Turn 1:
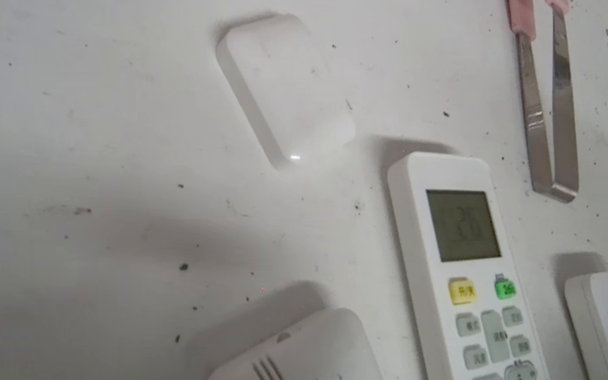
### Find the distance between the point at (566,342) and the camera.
About 23.2 cm.

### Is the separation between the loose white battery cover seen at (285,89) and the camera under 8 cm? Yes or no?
No.

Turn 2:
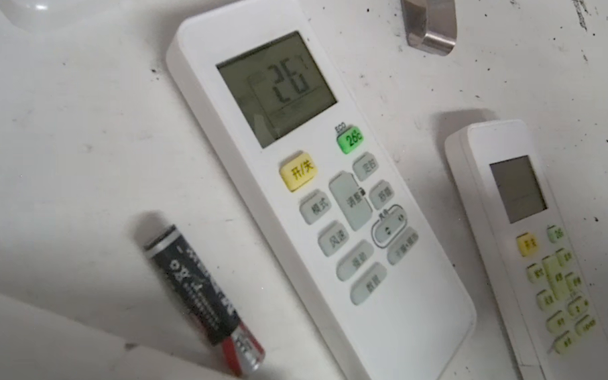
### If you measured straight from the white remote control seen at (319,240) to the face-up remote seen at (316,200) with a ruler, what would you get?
About 1.1 cm.

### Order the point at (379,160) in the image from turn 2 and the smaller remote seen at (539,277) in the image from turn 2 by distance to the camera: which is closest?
The point at (379,160) in the image from turn 2.

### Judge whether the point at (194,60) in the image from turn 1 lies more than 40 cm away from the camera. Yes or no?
No.

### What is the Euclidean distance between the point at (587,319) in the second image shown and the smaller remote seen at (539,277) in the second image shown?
About 3.5 cm.

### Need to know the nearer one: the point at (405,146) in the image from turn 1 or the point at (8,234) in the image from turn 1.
The point at (8,234) in the image from turn 1.

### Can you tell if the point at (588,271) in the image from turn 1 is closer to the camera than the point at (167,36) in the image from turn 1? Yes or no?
No.

